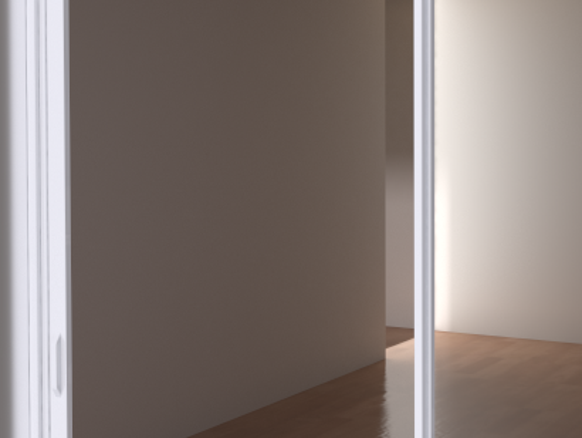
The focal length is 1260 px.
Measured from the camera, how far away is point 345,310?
8.13 metres

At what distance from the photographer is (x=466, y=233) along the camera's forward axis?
964cm

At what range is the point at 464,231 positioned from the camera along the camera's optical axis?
31.6 ft

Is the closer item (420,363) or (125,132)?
(420,363)

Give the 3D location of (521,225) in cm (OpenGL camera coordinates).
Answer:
(170, -4, -942)

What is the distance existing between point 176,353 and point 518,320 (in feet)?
12.5

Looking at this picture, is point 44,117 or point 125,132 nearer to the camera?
point 44,117

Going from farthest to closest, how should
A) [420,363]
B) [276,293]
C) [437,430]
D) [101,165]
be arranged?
[276,293] → [437,430] → [101,165] → [420,363]

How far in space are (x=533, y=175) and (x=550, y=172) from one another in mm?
131

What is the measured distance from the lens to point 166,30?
625 cm

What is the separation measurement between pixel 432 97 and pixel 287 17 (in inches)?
178

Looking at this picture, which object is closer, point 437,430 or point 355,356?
point 437,430

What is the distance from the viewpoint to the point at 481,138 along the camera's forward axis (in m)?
9.51

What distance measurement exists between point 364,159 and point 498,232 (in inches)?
66.7

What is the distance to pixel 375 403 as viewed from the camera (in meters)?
7.36

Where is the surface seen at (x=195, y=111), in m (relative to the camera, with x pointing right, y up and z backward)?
(-0.50, 0.56, -6.51)

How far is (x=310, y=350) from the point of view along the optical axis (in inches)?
304

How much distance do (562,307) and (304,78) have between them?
118 inches

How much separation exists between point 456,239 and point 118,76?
14.3ft

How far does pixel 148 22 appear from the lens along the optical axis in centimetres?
611

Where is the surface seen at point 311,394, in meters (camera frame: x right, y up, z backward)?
(0.12, -1.04, -7.57)

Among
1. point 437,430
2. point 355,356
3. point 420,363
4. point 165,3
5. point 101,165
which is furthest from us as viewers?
point 355,356

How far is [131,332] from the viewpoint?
609 cm
